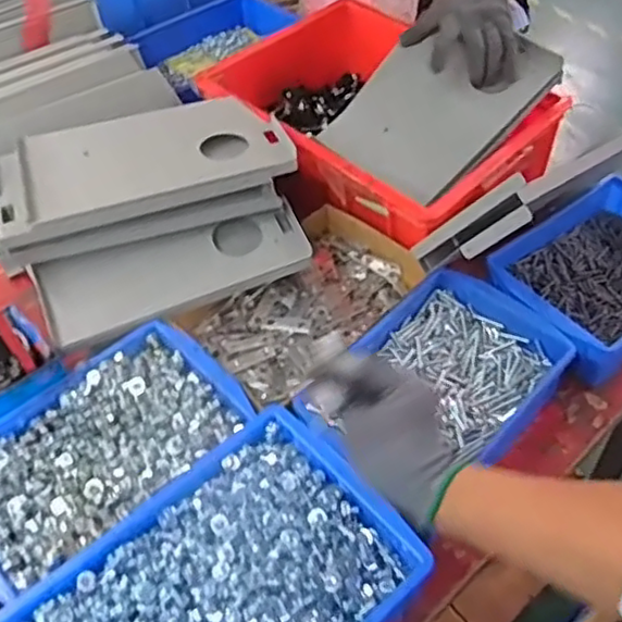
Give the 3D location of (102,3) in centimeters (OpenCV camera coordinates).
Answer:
(-35.0, -51.8, 119.7)

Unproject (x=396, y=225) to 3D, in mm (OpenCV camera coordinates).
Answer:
(99, -99, 811)

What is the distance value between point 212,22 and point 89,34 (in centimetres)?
33.9

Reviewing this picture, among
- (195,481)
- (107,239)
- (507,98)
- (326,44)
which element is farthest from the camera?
(326,44)

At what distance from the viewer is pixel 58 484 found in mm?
674

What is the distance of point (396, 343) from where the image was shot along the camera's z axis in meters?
0.762

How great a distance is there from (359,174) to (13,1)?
50.9 centimetres

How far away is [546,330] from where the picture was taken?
72.9 centimetres

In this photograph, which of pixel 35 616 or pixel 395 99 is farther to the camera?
pixel 395 99

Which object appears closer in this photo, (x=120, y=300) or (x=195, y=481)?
(x=195, y=481)

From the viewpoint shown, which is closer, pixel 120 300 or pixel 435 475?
pixel 435 475

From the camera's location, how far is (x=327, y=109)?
0.994 metres

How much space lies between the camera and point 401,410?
1.787ft

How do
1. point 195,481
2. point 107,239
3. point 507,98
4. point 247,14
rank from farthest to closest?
point 247,14 → point 507,98 → point 107,239 → point 195,481

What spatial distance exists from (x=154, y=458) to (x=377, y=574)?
22.5 cm

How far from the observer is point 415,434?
542mm

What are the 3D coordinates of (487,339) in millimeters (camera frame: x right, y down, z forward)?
(192, 31, 763)

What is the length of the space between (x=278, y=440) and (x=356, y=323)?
0.623 ft

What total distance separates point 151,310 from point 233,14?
2.296 ft

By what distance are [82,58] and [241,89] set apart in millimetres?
213

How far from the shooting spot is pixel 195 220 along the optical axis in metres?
0.788

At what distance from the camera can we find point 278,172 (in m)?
0.788

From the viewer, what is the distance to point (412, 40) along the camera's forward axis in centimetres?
90.1
